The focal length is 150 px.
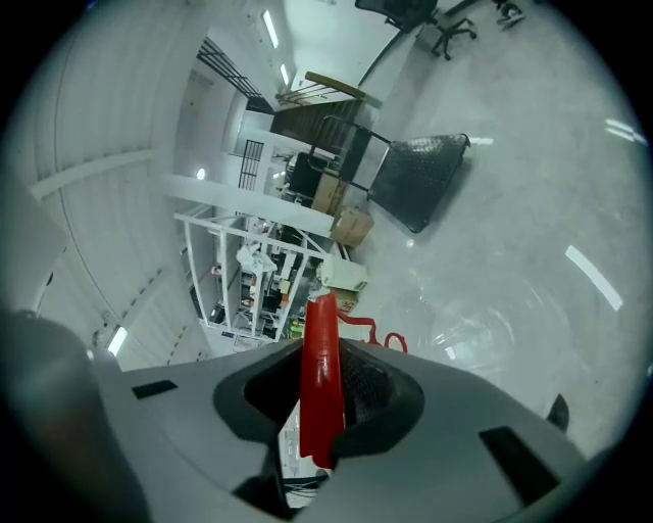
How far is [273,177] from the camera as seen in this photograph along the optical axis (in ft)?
22.07

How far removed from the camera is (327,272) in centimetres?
136.0

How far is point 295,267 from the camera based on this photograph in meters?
1.60

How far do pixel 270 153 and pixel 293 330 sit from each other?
24.095 feet

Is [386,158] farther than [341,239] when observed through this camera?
No

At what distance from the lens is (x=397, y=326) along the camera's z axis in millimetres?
945

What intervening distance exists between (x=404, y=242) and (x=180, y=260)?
10.945 feet

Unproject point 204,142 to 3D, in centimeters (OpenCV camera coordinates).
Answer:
(-494.4, -498.4, 444.7)

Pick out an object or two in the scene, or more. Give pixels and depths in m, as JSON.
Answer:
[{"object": "cart", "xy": [422, 180], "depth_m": 0.756}]

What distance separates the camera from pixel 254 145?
5.78m

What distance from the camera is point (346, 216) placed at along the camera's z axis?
5.027 ft

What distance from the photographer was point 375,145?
4.909ft

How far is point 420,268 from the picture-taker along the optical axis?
88.0 cm

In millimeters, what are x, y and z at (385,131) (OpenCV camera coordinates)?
(678, -1466, 1348)

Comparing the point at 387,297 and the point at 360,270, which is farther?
the point at 360,270

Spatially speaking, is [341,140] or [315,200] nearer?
[315,200]

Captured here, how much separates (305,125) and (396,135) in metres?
4.01

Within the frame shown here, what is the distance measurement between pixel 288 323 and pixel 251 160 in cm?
745.8
